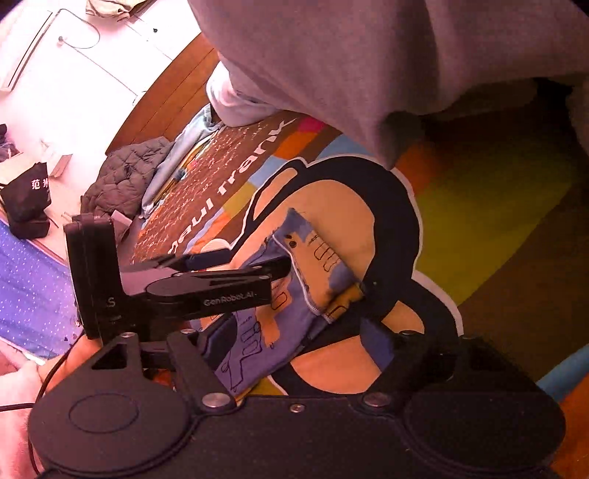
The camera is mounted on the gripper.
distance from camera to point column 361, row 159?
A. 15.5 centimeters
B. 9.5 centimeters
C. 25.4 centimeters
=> C. 25.4 centimeters
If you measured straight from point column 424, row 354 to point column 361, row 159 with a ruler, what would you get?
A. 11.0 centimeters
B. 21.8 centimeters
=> B. 21.8 centimeters
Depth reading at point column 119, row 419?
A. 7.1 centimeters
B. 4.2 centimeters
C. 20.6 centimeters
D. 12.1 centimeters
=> B. 4.2 centimeters
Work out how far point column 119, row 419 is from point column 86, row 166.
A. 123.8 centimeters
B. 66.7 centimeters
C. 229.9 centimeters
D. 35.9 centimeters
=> C. 229.9 centimeters
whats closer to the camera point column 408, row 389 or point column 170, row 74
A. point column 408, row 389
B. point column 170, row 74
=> A. point column 408, row 389
